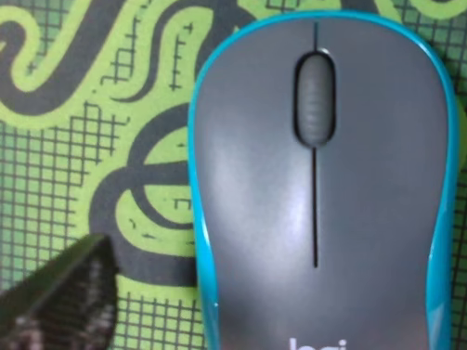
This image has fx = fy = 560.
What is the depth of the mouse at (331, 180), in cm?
11.8
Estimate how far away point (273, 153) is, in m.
0.116
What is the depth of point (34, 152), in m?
0.154
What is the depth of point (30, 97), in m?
0.152
